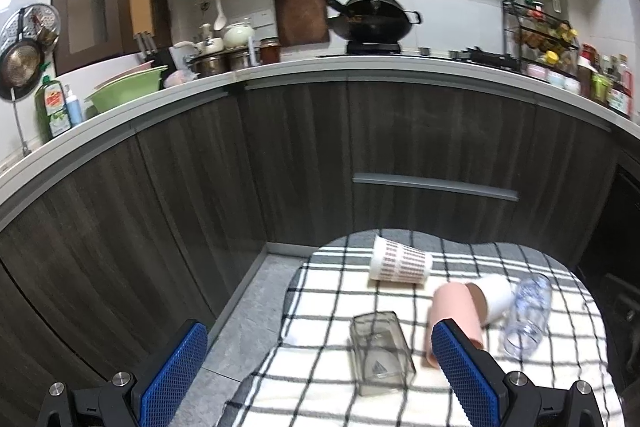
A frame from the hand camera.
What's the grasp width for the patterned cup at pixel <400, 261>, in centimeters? ~6.0 cm
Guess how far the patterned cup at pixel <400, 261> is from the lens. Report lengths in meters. ~0.402 m
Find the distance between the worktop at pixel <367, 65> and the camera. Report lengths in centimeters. ~64.6 cm
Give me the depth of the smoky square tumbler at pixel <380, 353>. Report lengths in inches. ~12.7 in
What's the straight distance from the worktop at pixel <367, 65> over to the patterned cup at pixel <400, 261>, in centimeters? ~58.6 cm
